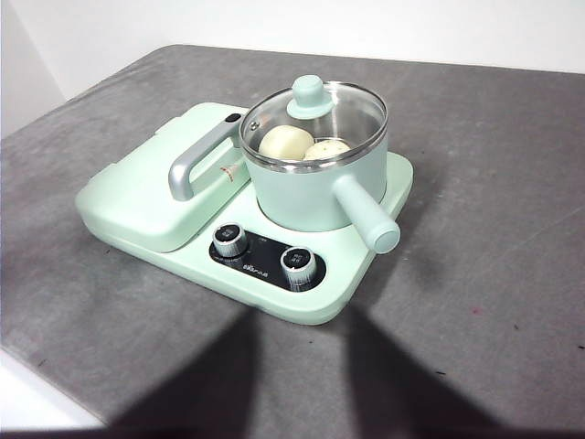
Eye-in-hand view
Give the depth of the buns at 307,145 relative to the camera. 45.9cm
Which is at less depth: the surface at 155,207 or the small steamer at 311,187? The small steamer at 311,187
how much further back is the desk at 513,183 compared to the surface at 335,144 8.6cm
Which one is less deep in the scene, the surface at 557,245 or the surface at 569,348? The surface at 569,348
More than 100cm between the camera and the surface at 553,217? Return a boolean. False
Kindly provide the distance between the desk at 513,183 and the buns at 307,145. 27.0cm
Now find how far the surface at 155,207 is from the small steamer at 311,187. 18.1cm
